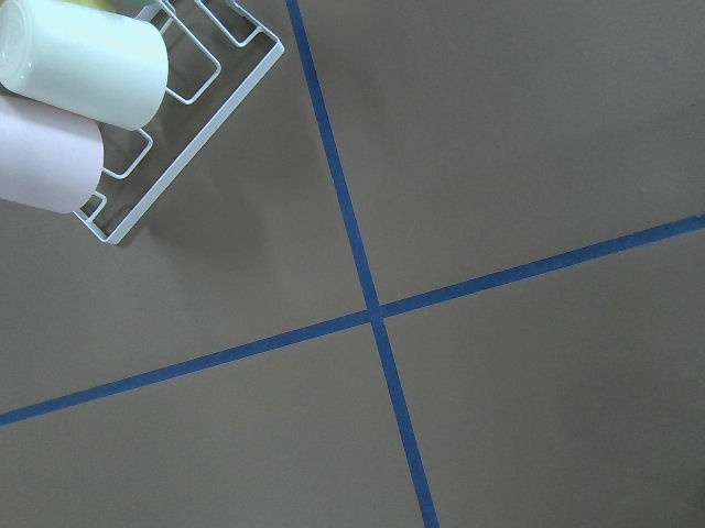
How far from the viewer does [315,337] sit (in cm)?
39.6

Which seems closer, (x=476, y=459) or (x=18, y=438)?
(x=476, y=459)

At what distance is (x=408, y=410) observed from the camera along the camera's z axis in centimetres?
37.4

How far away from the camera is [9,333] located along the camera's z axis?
0.456 meters

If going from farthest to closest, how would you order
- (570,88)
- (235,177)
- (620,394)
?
(235,177), (570,88), (620,394)

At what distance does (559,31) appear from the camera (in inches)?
15.27

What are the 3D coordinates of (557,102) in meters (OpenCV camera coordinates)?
(0.152, -0.122, 0.381)

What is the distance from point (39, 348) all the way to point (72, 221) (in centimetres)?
11.5

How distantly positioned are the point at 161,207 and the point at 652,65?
400mm

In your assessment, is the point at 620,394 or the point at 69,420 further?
the point at 69,420

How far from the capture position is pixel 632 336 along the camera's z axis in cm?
35.0

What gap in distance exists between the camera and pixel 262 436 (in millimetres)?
395

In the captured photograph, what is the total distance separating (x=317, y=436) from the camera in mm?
386

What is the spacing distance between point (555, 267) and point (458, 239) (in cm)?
7.1

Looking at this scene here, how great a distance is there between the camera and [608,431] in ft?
1.132

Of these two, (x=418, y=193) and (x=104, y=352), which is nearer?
(x=418, y=193)

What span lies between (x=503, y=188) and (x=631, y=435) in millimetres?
191

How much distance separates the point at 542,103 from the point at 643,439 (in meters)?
0.247

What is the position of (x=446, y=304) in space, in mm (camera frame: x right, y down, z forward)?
(69, 28, 379)

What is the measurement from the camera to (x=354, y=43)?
1.384ft

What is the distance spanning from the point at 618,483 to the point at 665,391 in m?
0.069

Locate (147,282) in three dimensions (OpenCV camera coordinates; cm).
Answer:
(-17.4, 1.3, 43.3)

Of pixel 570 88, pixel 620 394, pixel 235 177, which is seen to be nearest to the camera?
pixel 620 394
